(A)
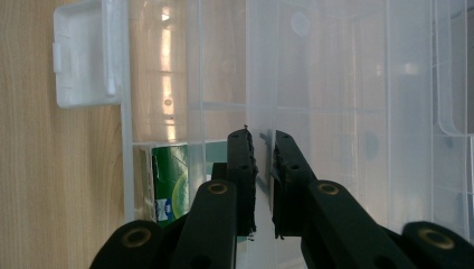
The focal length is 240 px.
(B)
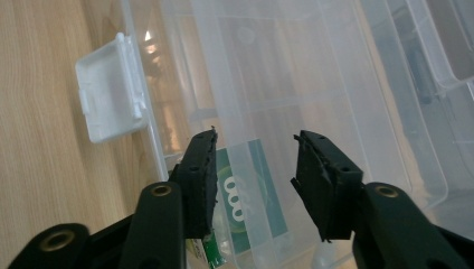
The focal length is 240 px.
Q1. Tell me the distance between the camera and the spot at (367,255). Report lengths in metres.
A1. Approx. 0.067 m

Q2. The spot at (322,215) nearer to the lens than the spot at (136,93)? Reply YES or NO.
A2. YES

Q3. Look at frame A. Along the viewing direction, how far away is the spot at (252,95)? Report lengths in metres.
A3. Approx. 0.117 m

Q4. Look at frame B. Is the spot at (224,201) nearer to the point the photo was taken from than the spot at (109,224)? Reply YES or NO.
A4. YES

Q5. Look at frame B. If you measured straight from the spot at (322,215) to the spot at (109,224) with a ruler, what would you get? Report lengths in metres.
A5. Approx. 0.211 m

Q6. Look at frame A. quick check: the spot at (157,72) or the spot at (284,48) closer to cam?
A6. The spot at (284,48)

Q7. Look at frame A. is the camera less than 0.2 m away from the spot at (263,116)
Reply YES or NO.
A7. YES

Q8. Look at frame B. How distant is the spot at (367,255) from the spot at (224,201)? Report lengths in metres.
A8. Approx. 0.132 m

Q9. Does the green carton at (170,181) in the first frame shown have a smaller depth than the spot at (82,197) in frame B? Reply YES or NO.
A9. YES

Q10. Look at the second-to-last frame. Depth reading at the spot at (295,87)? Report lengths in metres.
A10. Approx. 0.187 m

